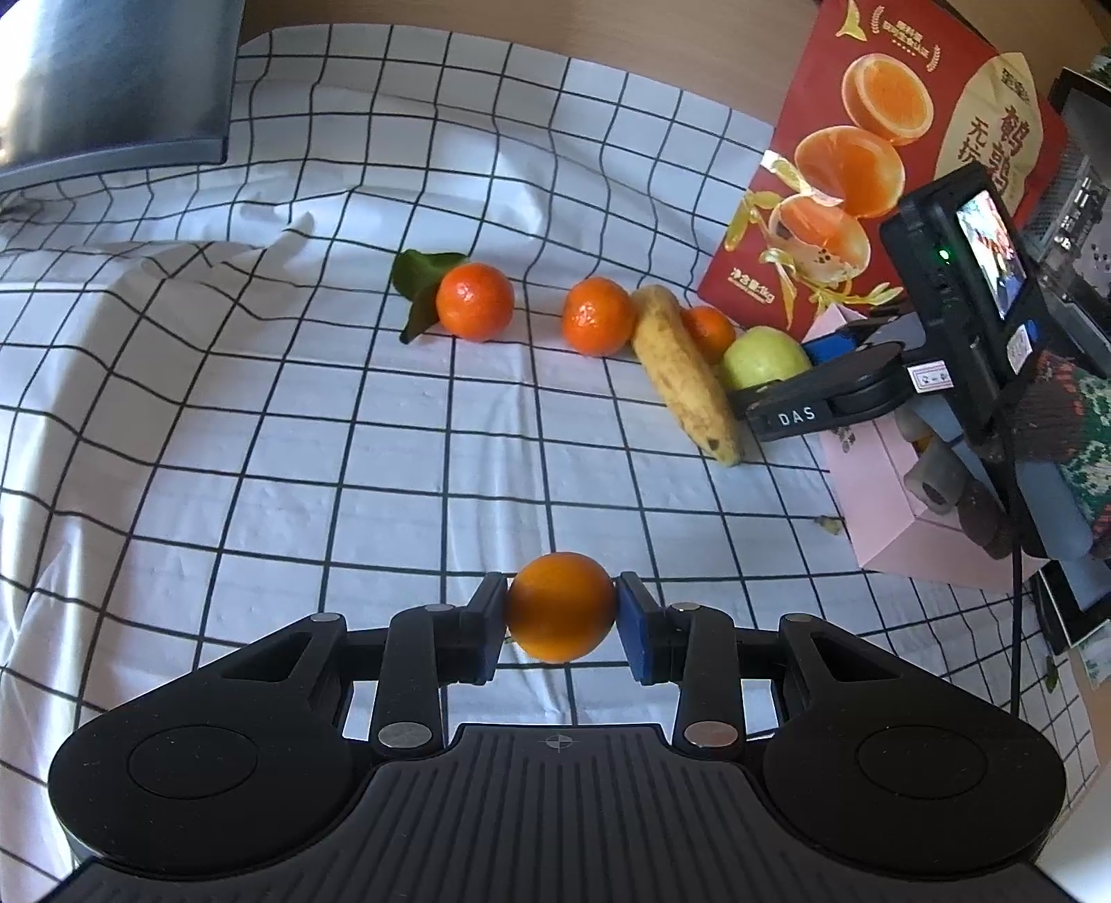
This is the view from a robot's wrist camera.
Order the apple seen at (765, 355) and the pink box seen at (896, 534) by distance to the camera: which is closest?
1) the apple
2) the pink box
2
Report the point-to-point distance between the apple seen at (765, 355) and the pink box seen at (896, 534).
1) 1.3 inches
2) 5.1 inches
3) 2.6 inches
2
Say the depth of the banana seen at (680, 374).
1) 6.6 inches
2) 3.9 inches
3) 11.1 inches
3
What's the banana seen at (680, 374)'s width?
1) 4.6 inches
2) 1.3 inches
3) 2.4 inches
2
